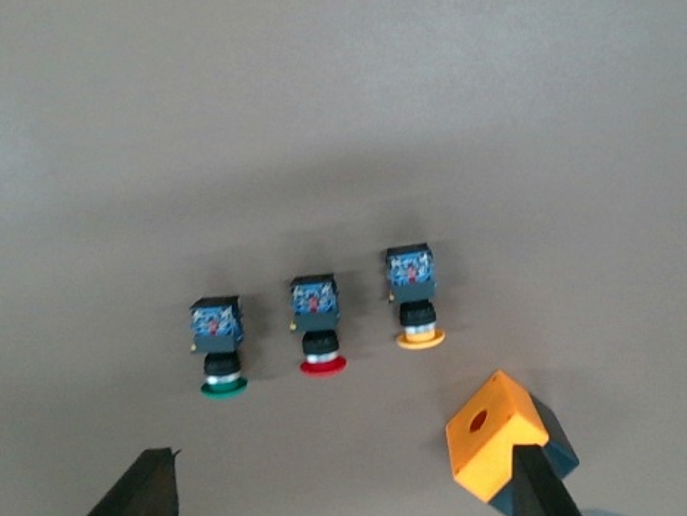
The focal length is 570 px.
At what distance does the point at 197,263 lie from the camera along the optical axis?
482 millimetres

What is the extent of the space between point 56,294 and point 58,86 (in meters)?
0.17

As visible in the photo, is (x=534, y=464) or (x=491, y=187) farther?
(x=491, y=187)

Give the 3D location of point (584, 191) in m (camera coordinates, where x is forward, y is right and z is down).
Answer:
(0.441, 0.191, -0.053)

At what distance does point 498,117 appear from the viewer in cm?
43.2

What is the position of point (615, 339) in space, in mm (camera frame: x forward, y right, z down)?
(470, 230, 69)

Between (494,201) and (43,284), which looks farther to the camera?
(43,284)

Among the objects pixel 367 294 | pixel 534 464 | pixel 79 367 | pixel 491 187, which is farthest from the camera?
pixel 79 367

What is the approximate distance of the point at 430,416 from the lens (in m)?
0.50

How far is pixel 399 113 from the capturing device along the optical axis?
0.44m

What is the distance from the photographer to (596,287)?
0.46 metres

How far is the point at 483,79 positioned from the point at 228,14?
198mm

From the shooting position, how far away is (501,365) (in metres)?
0.48

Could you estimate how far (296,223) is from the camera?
0.47 m

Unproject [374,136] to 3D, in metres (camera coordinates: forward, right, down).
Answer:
(0.444, 0.025, -0.095)

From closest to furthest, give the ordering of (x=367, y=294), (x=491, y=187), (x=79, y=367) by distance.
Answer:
1. (x=491, y=187)
2. (x=367, y=294)
3. (x=79, y=367)

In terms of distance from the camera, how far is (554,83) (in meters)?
0.42

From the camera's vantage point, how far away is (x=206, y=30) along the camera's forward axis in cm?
43.3

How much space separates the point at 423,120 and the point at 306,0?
0.406ft

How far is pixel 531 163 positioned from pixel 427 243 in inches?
4.06

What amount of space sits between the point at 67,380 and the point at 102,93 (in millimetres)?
251

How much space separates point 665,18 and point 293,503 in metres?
0.51

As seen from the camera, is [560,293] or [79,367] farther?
[79,367]
